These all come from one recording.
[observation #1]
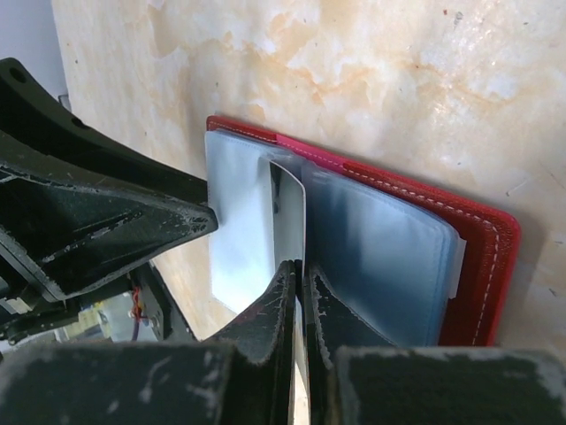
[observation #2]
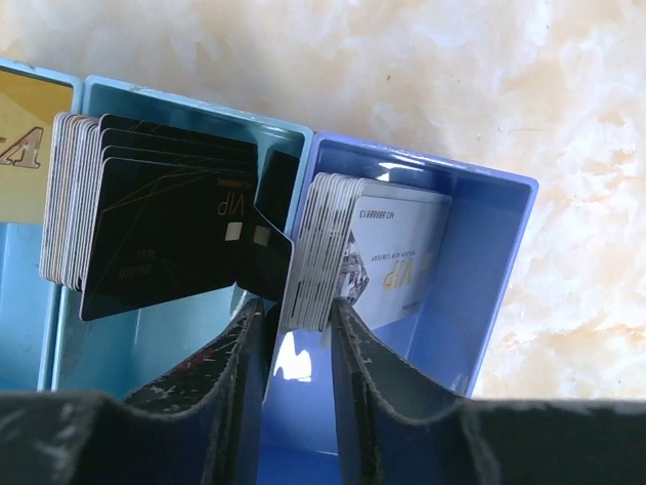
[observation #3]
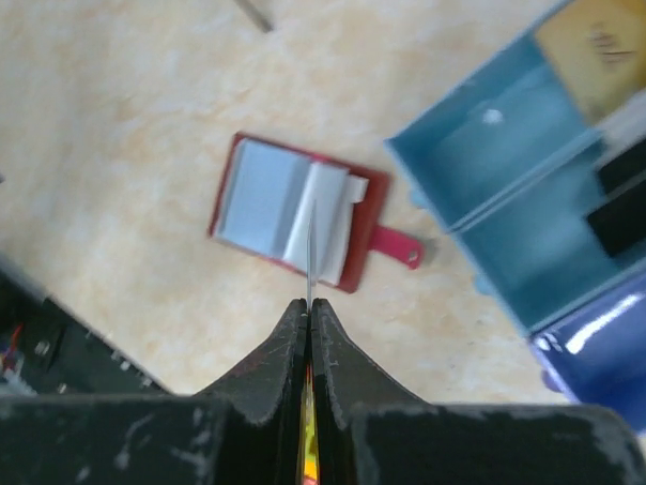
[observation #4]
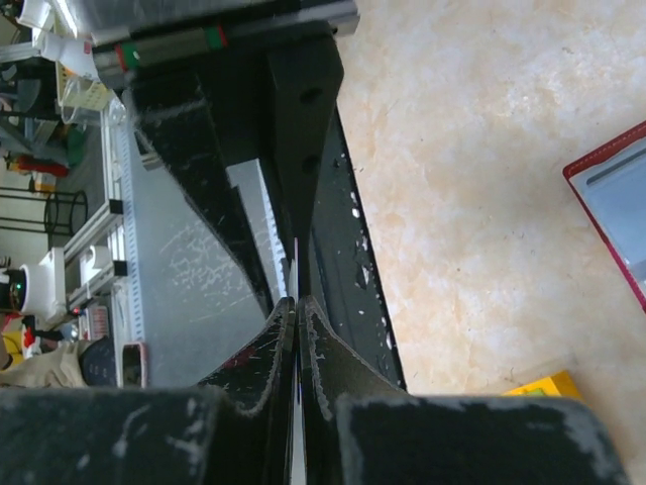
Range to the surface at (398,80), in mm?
409 millimetres
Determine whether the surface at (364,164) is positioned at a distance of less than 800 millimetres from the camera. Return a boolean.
true
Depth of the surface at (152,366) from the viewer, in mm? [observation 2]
233 millimetres
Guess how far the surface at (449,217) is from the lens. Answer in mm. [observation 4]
364 millimetres
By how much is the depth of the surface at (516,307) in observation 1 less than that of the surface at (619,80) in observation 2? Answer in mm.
114 millimetres
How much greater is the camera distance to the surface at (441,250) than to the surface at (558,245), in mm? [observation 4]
61 millimetres
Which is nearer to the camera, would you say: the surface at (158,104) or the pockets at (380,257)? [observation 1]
the pockets at (380,257)
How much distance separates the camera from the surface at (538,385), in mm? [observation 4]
278 millimetres
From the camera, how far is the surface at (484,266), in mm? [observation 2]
167 millimetres
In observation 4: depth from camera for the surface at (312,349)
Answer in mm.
97 millimetres
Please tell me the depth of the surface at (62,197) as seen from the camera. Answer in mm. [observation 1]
176 millimetres
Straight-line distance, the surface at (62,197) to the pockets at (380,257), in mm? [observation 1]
142 millimetres
